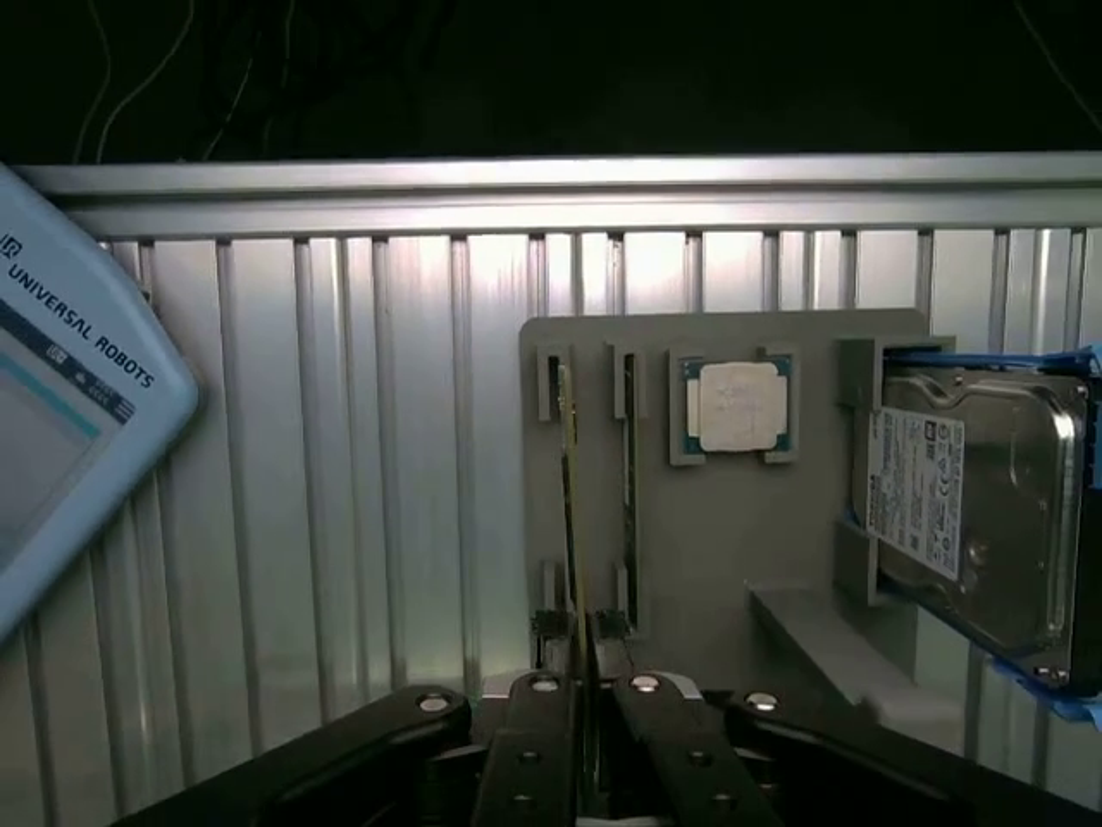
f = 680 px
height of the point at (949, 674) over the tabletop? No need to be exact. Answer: 0.00 metres
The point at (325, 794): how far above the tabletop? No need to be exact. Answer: 0.27 metres
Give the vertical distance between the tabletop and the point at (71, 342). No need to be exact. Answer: 0.03 metres
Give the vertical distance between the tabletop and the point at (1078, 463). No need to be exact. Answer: 0.15 metres
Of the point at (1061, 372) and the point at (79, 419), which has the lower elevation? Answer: The point at (79, 419)
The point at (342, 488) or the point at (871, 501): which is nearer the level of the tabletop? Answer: The point at (342, 488)
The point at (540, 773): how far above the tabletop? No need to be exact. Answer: 0.27 metres
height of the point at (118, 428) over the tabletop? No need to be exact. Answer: 0.03 metres
